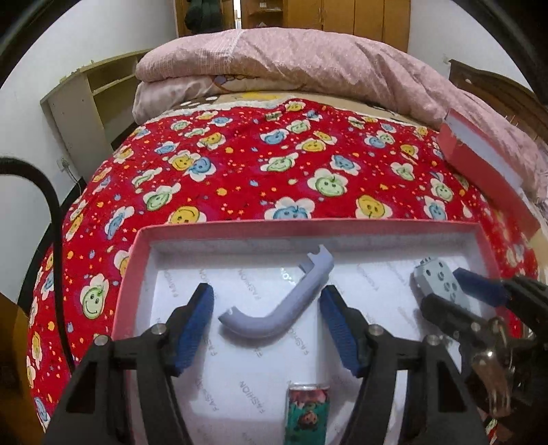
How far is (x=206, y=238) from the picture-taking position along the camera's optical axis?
0.401 ft

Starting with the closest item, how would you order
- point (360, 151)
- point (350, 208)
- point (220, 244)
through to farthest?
point (220, 244) < point (350, 208) < point (360, 151)

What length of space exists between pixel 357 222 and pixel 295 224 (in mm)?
38

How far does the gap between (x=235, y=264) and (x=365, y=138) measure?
0.886 ft

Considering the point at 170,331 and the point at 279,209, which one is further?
the point at 279,209

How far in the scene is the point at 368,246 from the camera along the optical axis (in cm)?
13.1

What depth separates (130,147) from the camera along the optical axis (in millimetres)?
280

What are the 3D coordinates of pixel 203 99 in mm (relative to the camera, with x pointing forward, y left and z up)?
(443, 157, 344)

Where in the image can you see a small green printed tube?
(308, 414)

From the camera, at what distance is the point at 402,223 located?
11.7 cm

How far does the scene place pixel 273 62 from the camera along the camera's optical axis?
0.40 m

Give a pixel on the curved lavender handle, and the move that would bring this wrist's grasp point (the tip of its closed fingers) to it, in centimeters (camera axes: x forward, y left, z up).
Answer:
(277, 310), offset (-2.6, -0.7, -0.5)

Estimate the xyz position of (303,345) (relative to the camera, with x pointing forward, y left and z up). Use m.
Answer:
(0.108, -0.022, -0.064)

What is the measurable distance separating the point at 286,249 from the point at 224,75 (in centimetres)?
54.4

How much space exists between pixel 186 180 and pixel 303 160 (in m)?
0.12

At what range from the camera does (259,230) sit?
120 mm

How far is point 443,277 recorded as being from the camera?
0.382 ft

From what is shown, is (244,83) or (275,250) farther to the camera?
(244,83)

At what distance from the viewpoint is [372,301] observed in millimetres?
120

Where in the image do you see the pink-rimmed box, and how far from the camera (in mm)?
(130, 264), 103 mm
